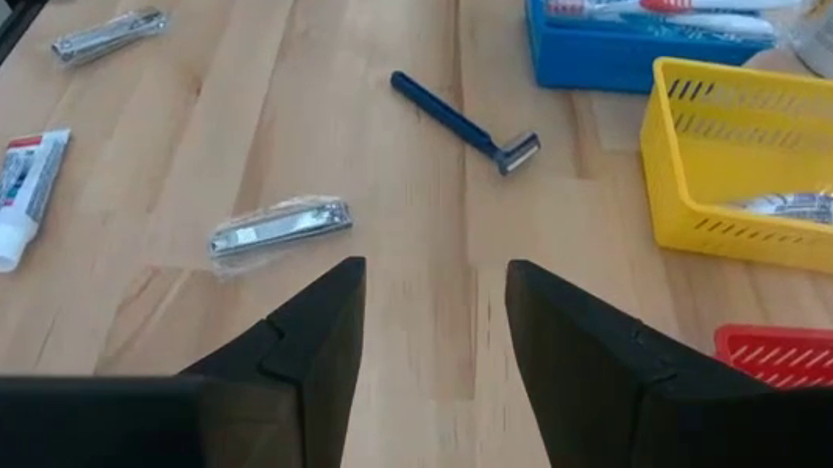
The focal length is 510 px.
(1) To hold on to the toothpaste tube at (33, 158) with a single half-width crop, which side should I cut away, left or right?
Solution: Right.
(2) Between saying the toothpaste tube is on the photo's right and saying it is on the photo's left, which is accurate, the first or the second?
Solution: The second.
